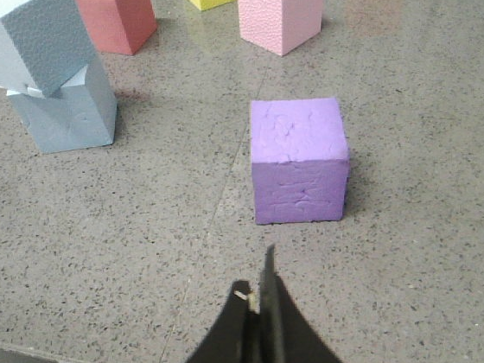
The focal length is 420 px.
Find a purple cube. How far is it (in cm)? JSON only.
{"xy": [300, 152], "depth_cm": 25.1}
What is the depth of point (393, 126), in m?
0.35
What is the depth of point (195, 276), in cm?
26.9
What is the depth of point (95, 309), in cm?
25.8
